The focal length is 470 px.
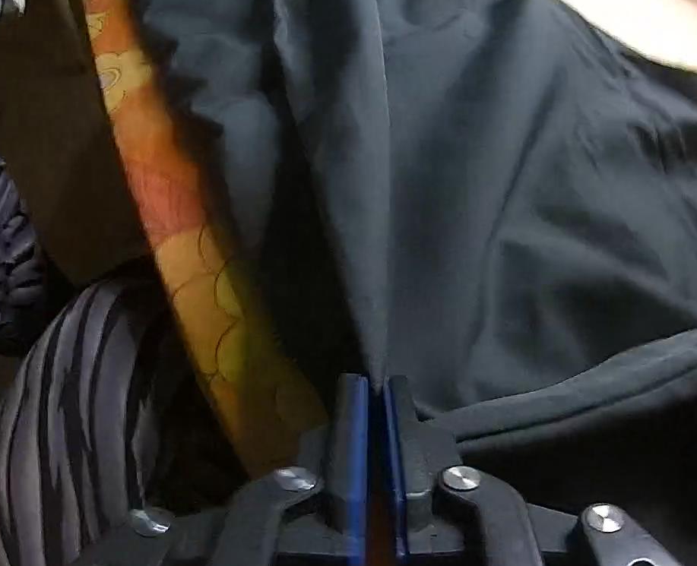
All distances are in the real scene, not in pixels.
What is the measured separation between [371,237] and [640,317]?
12.0cm

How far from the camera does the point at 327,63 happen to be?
0.677ft

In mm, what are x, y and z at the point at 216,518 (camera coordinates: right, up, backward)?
(-23, -42, -73)

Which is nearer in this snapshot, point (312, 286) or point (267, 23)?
point (312, 286)

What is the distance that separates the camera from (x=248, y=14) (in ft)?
0.84

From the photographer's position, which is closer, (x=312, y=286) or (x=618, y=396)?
(x=618, y=396)

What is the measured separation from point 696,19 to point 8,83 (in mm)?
1419

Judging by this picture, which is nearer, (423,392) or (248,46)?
(423,392)

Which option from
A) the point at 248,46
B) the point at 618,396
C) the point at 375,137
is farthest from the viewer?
the point at 248,46

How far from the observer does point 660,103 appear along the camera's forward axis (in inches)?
8.36

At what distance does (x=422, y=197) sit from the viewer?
188mm

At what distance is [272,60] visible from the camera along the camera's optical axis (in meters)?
0.23

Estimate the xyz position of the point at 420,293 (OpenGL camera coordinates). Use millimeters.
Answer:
(27, -4, -170)

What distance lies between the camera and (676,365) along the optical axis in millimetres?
132

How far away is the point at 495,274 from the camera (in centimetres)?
17.7

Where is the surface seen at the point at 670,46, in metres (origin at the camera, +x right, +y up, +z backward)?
(0.278, 0.201, -0.292)

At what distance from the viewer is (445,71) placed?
8.78 inches

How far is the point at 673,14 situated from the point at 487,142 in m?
0.34

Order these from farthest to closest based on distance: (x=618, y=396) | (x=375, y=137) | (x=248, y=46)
(x=248, y=46)
(x=375, y=137)
(x=618, y=396)

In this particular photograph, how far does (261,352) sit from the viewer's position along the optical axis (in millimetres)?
182

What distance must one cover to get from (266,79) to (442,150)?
0.337ft

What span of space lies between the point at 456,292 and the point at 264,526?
4.77 inches

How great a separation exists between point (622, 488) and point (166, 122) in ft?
0.91
